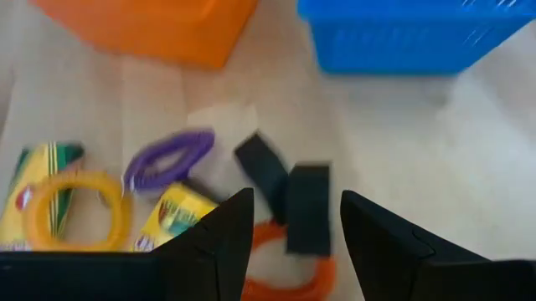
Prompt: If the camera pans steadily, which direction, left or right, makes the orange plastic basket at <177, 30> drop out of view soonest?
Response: right

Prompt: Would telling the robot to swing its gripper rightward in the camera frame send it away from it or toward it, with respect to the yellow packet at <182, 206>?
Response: away from it

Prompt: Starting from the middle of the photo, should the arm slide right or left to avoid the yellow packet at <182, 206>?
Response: right

